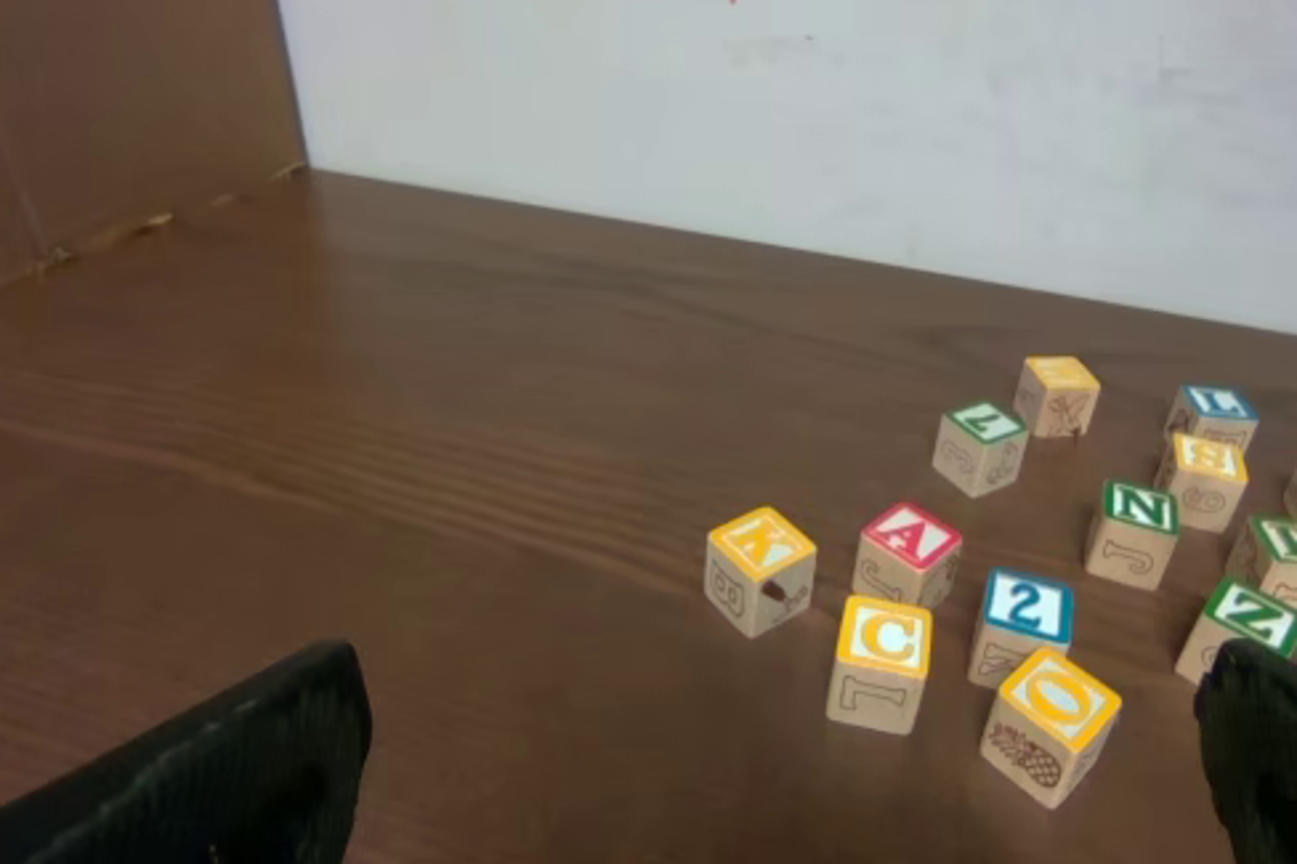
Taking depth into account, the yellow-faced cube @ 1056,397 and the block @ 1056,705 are 8 inches apart.
